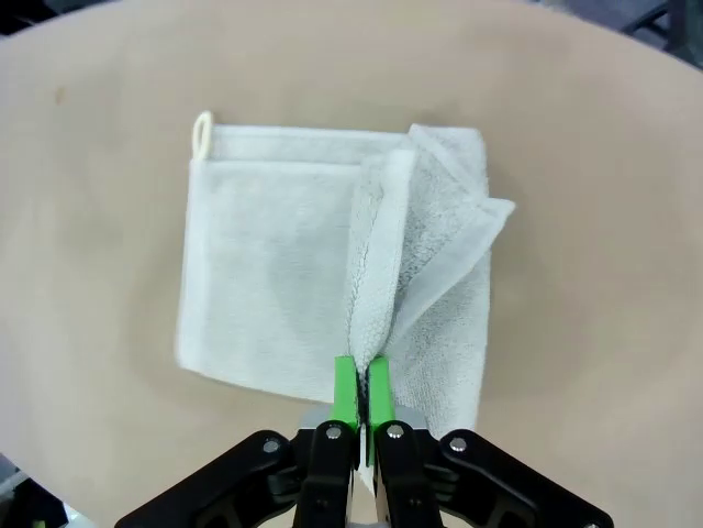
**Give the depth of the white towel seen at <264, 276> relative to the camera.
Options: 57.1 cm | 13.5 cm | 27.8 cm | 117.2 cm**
27.8 cm

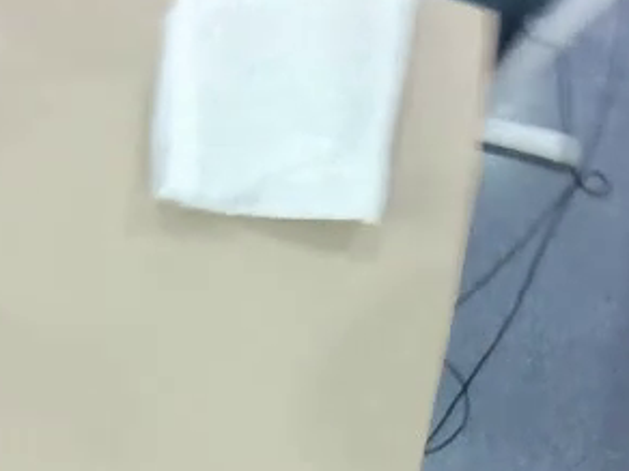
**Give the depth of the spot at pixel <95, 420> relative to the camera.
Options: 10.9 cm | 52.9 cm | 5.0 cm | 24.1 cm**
52.9 cm

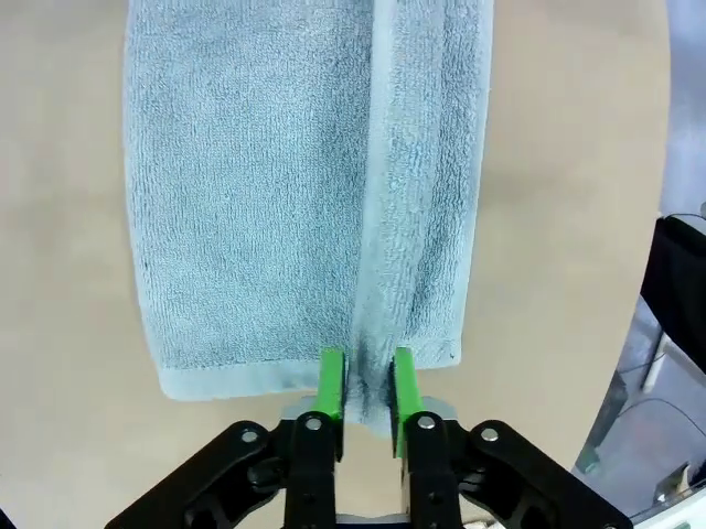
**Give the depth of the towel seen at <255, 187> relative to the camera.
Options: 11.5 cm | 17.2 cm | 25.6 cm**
17.2 cm

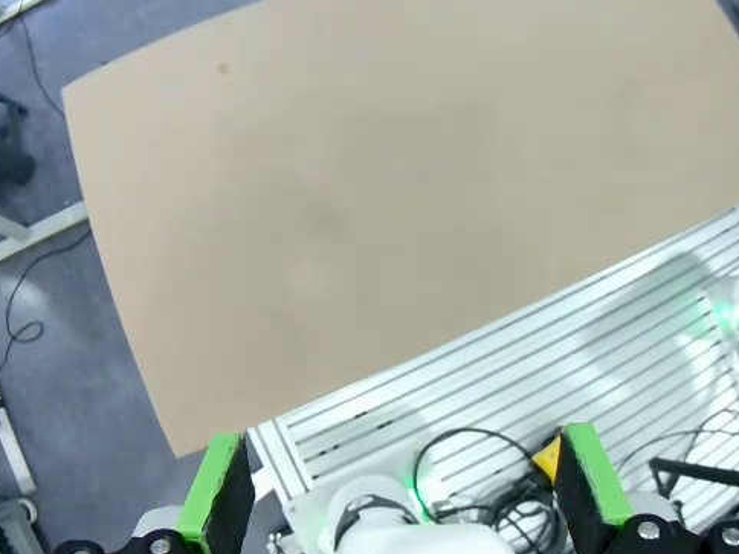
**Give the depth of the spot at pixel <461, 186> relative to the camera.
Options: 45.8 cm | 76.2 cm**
76.2 cm

